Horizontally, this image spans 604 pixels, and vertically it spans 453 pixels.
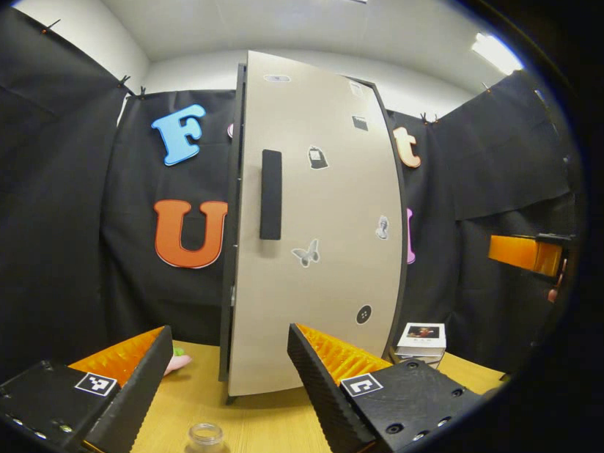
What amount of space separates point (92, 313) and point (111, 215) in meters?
0.50

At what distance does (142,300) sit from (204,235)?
1.358ft

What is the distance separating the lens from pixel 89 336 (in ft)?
1.86

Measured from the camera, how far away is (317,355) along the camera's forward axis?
0.360 feet

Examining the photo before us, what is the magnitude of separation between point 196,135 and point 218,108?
21.3cm

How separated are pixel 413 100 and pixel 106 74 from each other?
214.1 cm

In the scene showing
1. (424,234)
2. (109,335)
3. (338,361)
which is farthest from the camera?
(424,234)

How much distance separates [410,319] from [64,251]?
154.2cm

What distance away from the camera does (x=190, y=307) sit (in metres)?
0.77

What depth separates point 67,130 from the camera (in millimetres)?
473

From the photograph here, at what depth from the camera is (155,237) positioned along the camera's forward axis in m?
0.80

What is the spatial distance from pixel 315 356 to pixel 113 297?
1040mm

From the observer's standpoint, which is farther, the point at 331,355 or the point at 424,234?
the point at 424,234

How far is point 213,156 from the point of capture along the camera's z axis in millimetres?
910

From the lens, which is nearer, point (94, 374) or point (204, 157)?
point (94, 374)

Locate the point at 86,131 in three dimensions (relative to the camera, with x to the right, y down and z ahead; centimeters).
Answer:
(-84.3, -46.6, 57.8)

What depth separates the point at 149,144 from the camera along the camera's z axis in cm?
85.6

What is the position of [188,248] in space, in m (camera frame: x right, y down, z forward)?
(-0.426, 0.096, 0.810)

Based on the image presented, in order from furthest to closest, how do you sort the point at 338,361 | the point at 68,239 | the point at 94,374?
the point at 68,239 → the point at 338,361 → the point at 94,374

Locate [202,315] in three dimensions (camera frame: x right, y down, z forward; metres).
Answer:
(-0.357, 0.392, 0.773)

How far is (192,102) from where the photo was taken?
952 millimetres

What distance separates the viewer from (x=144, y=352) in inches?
3.33
